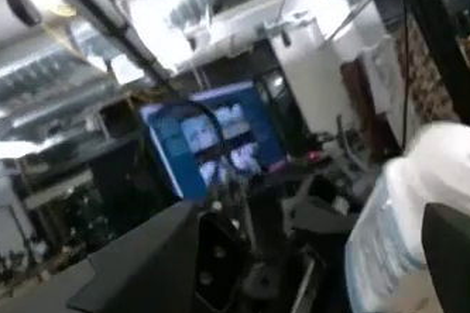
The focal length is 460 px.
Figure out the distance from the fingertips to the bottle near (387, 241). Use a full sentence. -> The gap between the jaw tips and the bottle near (387, 241) is about 0.070 meters.
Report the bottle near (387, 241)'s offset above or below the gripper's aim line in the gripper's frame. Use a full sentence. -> In gripper coordinates, the vertical correction needed to align with the bottle near (387, 241) is 0.034 meters down.
